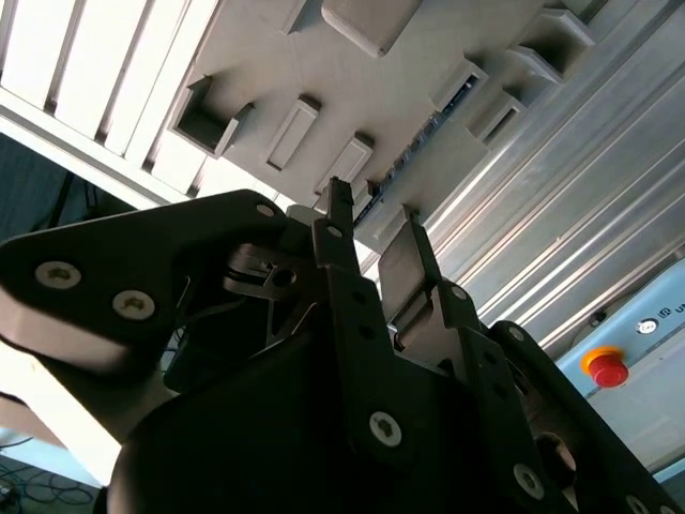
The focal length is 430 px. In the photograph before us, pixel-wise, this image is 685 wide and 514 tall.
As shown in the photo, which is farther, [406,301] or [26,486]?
[26,486]

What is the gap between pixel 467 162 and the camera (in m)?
0.321

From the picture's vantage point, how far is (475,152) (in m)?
0.316

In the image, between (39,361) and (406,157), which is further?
(406,157)

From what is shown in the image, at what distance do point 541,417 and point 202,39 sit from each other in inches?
11.75

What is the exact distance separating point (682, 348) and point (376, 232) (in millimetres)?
293

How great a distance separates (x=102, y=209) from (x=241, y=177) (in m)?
1.098

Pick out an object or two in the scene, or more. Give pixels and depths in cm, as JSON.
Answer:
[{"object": "narrow strip", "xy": [412, 151], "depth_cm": 31.3}]

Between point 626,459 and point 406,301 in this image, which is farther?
point 406,301

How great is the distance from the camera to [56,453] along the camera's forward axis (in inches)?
70.36

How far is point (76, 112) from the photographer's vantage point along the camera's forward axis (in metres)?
0.320

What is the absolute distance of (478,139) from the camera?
28.9 centimetres

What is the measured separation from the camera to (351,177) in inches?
12.54

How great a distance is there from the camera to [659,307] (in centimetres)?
34.7

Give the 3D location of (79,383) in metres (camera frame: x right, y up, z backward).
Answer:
(-0.042, -0.021, -0.067)

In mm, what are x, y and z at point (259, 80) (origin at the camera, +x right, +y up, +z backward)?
(-57, 121, -296)

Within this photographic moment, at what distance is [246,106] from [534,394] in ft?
0.857

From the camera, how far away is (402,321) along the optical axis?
13.8 centimetres
